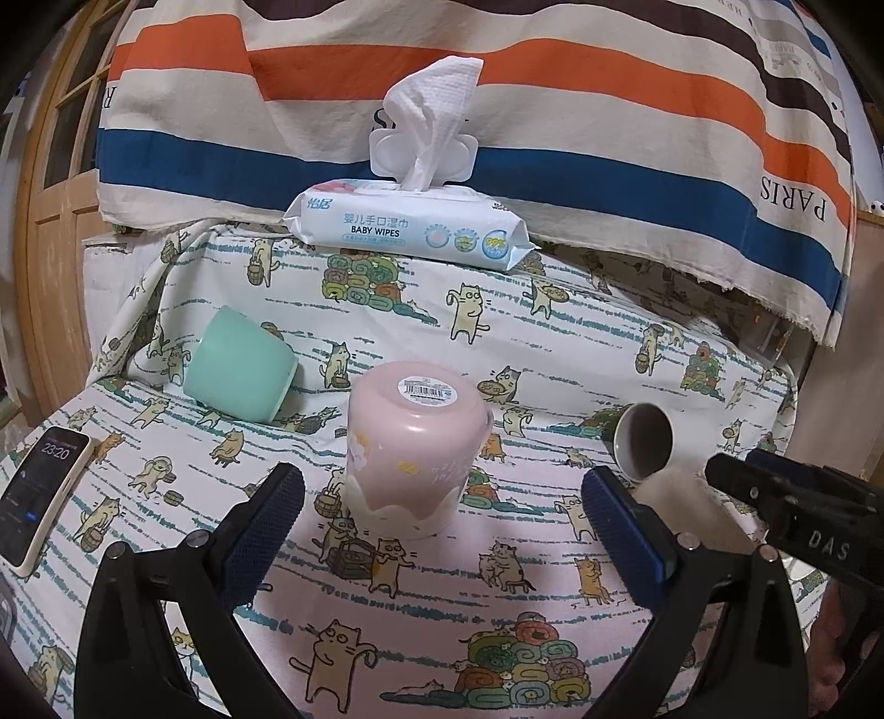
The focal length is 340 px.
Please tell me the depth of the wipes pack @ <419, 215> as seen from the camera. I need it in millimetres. 256 mm
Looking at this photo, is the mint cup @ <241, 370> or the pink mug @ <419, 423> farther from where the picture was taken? the mint cup
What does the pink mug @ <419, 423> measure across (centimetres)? 7.4 cm
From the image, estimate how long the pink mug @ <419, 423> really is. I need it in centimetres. 11.4 cm
